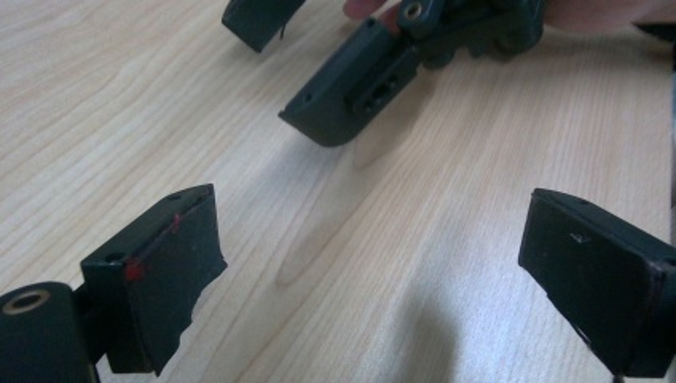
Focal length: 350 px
Of the spot at (332,63) and the spot at (436,179), the one sitting further away is the spot at (436,179).
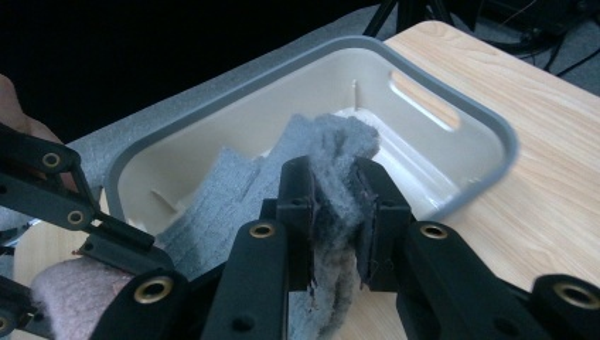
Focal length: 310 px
Of the spot at (135,248) and the spot at (36,29), the one sitting further away is the spot at (36,29).
